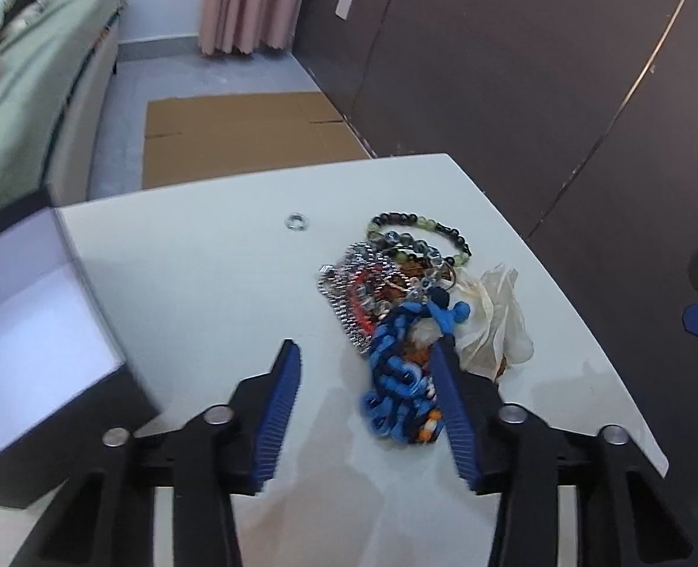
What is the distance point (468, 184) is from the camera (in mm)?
315

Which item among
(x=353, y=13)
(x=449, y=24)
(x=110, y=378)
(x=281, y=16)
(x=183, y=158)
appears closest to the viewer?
(x=110, y=378)

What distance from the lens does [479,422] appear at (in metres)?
0.08

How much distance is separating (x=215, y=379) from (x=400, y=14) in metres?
1.04

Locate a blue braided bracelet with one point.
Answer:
[396, 385]

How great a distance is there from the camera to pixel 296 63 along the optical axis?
1.42m

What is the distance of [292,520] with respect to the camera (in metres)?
0.14

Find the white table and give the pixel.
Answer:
(224, 292)

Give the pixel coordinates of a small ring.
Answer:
(297, 220)

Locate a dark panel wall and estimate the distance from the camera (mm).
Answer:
(538,30), 486 mm

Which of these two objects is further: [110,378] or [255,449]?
[110,378]

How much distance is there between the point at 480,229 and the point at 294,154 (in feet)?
2.77

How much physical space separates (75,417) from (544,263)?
0.73 meters

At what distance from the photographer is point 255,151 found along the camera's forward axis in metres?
0.97

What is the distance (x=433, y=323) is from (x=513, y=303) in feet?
0.16

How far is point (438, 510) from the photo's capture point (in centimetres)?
15.2

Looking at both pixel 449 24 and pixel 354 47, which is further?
pixel 354 47

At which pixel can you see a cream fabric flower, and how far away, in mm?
[498,315], 180 mm

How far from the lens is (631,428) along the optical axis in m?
0.20

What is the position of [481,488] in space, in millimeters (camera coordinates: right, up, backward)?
(29, -46, -67)

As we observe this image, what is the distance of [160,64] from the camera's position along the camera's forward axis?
3.872ft

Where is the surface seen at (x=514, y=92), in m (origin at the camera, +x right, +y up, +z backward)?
(0.332, 0.381, -0.591)
